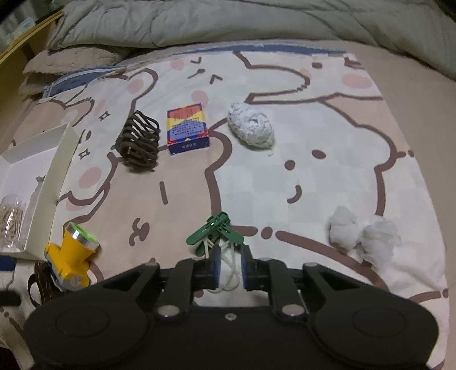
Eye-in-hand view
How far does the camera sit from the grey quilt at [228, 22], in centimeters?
approx. 44.5 centimeters
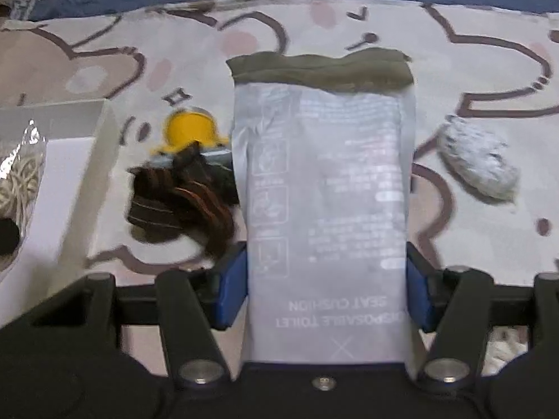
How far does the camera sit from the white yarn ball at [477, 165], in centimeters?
approx. 31.9 centimeters
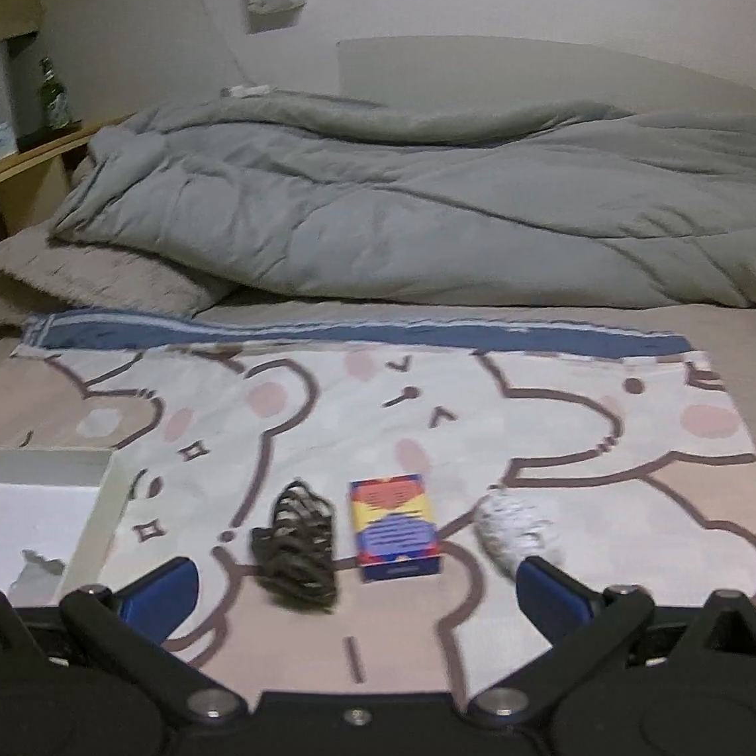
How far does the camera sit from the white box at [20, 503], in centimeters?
approx. 42.8 centimeters
